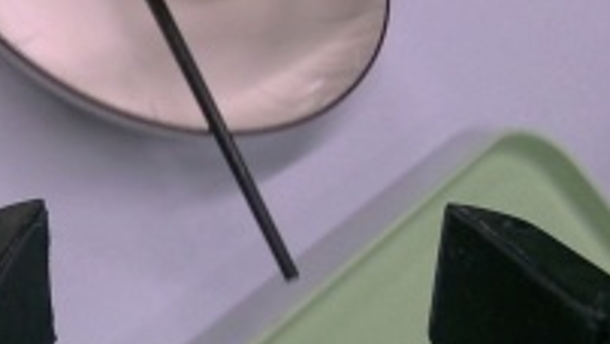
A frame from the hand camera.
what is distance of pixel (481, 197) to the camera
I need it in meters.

0.300 m

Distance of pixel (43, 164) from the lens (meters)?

0.207 m

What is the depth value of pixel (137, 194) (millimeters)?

220 mm

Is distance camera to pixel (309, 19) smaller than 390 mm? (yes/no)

yes

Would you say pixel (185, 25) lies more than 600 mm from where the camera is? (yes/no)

no

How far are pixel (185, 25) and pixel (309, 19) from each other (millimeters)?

53 mm

